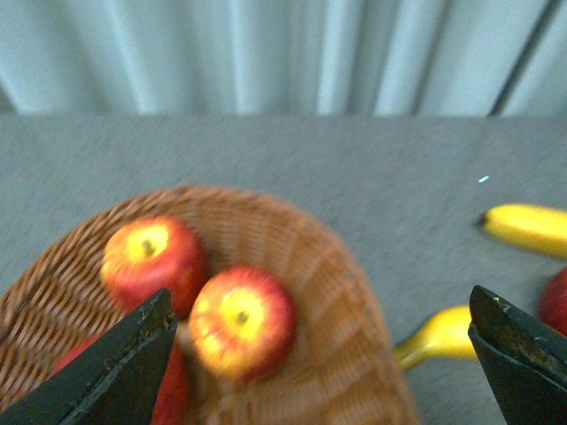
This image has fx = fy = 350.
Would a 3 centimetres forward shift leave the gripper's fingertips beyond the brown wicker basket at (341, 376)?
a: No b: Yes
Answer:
a
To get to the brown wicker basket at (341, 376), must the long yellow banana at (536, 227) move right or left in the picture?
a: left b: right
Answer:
a
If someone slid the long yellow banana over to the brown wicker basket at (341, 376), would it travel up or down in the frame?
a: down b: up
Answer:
a
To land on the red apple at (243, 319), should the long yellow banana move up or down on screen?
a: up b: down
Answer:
b
